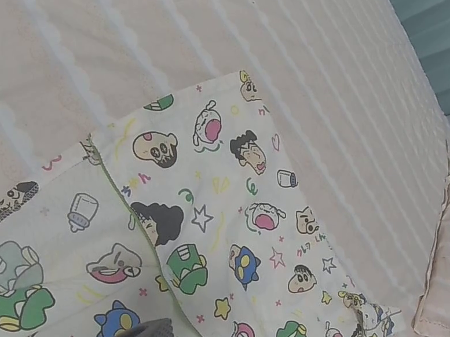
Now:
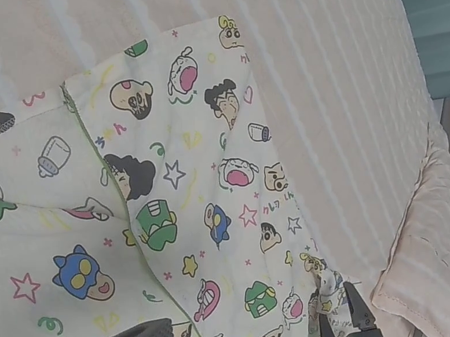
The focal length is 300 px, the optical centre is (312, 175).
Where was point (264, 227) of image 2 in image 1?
[298, 269]
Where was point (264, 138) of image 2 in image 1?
[292, 184]
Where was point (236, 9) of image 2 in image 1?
[249, 64]
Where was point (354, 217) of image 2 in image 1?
[386, 248]
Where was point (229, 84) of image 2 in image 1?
[251, 135]
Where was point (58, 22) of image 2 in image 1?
[84, 102]
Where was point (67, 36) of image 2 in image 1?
[94, 114]
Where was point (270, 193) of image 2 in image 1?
[301, 236]
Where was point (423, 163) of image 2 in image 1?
[447, 182]
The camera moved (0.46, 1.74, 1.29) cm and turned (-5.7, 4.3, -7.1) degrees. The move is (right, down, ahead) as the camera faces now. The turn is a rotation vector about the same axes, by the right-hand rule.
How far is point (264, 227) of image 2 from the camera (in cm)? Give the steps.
Match in image 1: (298, 269)
Lens distortion: small
Without the rotation = (298, 269) rotated by (5.7, -4.3, 7.1) degrees = (266, 234)
Disparity in y = 234 − 227 = 7 px, too small to triangulate
Depth by eye ≈ 39.1 cm
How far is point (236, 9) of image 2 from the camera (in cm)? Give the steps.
Match in image 1: (249, 64)
Lens distortion: too large to triangulate
Depth by eye ≈ 36.7 cm
